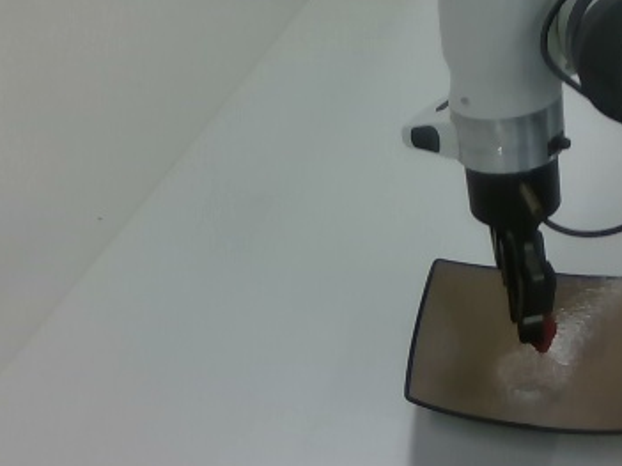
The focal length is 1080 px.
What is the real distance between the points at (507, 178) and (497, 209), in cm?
2.7
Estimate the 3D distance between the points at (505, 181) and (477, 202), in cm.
3.7
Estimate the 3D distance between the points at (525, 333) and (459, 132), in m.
0.20
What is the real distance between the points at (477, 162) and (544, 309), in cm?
14.7
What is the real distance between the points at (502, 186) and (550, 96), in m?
0.08
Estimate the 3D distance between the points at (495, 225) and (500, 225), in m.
0.005
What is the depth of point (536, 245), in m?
0.88
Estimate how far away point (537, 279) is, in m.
0.86
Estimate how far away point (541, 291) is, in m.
0.88
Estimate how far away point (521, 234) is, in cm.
87.5
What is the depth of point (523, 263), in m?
0.89
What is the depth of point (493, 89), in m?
0.81
